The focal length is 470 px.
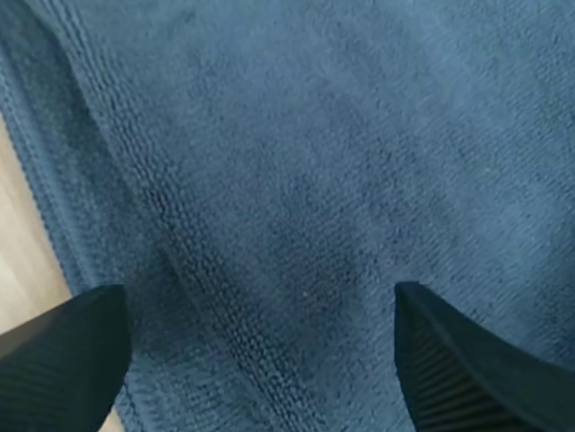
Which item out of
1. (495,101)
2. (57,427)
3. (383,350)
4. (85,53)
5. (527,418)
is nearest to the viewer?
(527,418)

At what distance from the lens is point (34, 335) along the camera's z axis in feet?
0.285

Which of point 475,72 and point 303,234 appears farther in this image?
point 475,72

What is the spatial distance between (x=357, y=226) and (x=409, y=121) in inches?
1.61

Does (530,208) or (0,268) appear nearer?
(0,268)

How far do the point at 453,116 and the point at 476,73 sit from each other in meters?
0.022

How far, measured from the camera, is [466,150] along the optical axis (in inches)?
6.29

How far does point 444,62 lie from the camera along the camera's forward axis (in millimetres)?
162

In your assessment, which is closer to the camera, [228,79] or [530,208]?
[228,79]

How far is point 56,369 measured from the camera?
9.0cm

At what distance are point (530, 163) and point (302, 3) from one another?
0.325 ft

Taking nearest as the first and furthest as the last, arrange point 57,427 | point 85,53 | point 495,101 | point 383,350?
point 57,427 → point 85,53 → point 383,350 → point 495,101

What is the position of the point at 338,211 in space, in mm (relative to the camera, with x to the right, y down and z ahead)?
(16, -2, 146)

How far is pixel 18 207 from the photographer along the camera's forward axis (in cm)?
12.8

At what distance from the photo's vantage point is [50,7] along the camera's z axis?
12.4cm

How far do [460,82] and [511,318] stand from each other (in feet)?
0.272

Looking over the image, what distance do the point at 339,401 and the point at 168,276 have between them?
0.062 m

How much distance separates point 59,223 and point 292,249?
63 mm

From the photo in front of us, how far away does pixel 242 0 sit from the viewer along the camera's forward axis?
142 mm

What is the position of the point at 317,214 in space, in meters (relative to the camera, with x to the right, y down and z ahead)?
(0.009, -0.001, 0.145)

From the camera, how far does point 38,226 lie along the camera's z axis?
0.129 metres

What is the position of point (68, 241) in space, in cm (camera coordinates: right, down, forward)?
(-5.8, 0.7, 12.8)

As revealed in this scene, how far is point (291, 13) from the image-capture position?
5.74 inches
